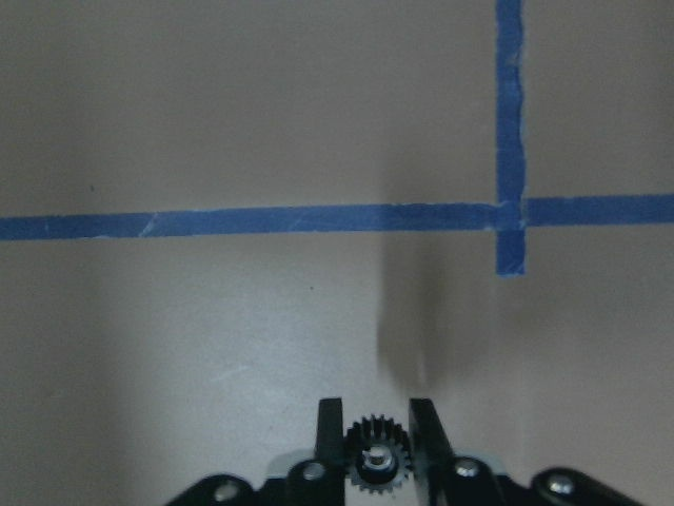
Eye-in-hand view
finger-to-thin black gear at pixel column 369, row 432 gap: 0.3 inches.
